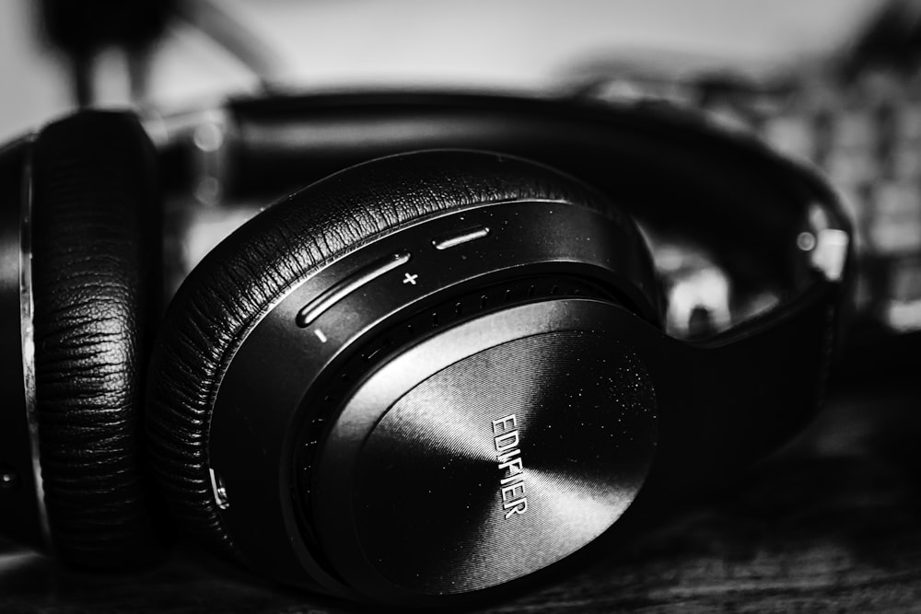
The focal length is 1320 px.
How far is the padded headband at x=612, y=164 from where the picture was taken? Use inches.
12.6in or so.

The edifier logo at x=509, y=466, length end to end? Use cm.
About 1.5cm, I think.

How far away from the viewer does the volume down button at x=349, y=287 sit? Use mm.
It's 190mm away.

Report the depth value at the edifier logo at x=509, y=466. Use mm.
201mm.

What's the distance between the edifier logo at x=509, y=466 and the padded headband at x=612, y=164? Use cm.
Close to 13.6cm.

